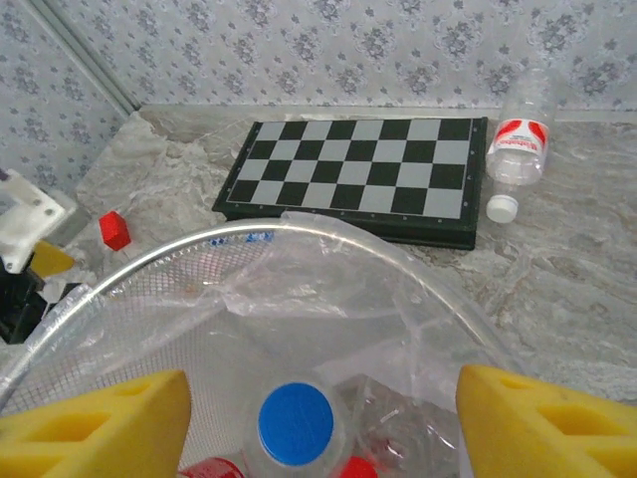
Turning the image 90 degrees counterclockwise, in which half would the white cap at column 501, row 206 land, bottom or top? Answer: Top
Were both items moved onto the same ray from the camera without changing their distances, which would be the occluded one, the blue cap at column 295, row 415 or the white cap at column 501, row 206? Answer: The white cap
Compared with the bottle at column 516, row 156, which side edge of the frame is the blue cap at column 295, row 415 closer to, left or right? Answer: Left
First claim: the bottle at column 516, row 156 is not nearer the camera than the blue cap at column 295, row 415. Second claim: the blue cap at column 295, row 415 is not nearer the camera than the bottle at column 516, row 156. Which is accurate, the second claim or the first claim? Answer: The first claim
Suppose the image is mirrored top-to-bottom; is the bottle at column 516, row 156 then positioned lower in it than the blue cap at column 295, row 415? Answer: Yes
